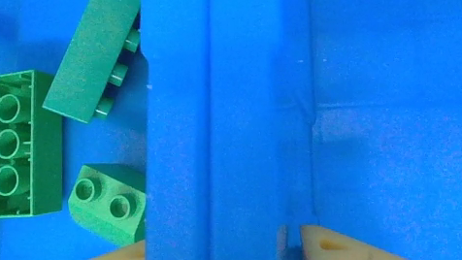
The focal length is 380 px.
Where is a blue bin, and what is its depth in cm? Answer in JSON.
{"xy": [337, 78], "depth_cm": 15.7}
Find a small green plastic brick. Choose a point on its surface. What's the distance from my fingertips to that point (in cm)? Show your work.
Where the fingertips would meet: at (235, 248), depth ≈ 9.3 cm
Small green plastic brick: at (17, 165), depth ≈ 16.7 cm
Forward = object depth − fingertip depth = 16.7 − 9.3 = 7.4 cm
Right of the fingertips ≈ -9.6 cm
Down from the fingertips ≈ -0.9 cm
Distance = √(forward² + right² + down²) = √(7.4² + (-9.6)² + (-0.9)²) = 12.2 cm
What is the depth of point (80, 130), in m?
0.180
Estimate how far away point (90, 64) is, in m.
0.153
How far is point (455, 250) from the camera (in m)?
0.139
